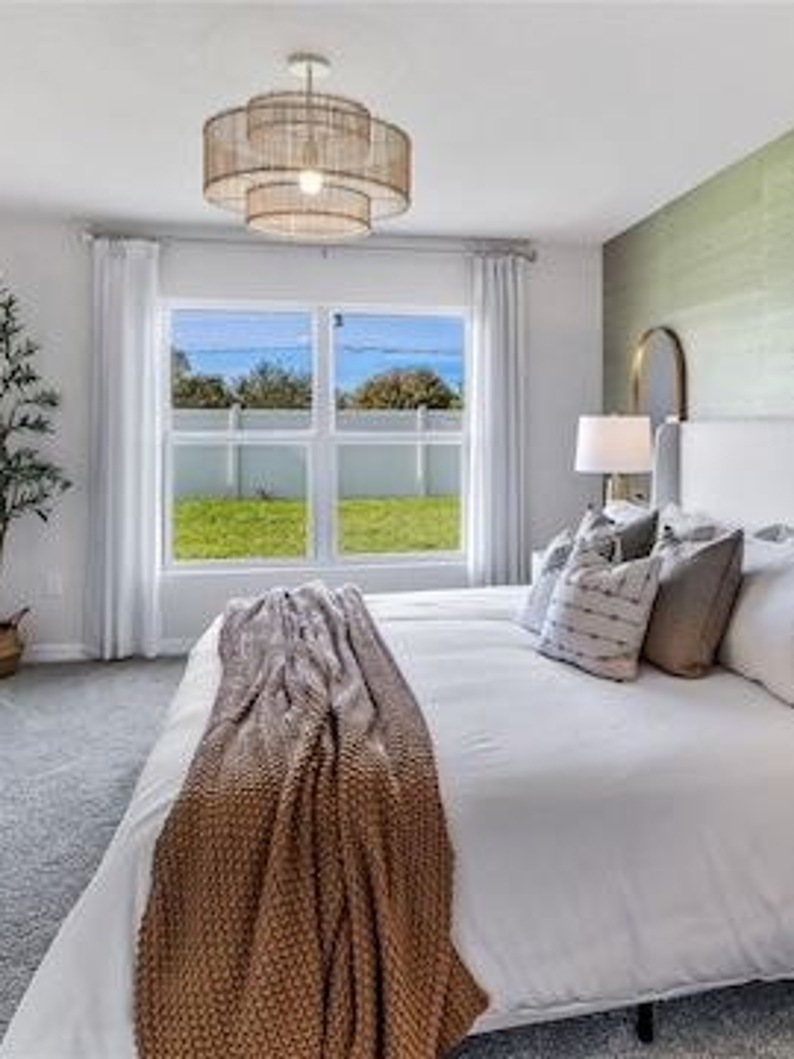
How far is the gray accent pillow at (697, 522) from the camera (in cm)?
324.8
